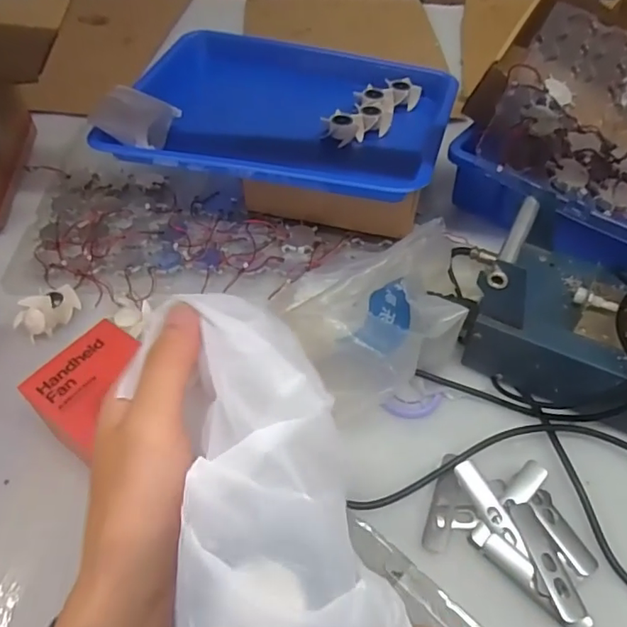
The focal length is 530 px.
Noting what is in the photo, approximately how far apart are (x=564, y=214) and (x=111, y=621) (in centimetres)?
44.0

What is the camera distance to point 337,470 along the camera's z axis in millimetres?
203

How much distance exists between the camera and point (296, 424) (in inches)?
7.76

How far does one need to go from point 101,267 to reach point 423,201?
0.363 meters

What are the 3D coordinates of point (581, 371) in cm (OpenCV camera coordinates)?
(20.8, 4.5, 41.6)

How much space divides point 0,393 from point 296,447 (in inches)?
14.91

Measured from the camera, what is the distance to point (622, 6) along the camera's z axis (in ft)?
2.509

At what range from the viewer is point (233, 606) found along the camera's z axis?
0.565 feet

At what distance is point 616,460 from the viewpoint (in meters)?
0.418

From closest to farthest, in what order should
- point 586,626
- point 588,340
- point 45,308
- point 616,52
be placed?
point 586,626, point 588,340, point 45,308, point 616,52

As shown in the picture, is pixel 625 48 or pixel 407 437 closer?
pixel 407 437

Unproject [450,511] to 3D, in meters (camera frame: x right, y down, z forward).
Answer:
(0.102, 0.148, 0.401)

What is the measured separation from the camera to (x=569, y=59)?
0.562 m

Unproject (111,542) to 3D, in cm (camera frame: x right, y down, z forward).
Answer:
(-7.7, 8.7, 20.3)

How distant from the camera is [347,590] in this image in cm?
18.4

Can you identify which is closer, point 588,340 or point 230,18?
point 588,340

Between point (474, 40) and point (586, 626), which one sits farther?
point (474, 40)

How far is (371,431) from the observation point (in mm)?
441

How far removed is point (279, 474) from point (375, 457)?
0.254m

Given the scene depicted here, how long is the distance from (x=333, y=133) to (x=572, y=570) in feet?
1.408

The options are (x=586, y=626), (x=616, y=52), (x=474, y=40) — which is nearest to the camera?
(x=586, y=626)

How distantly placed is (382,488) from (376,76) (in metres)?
0.447

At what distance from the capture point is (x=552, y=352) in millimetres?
419
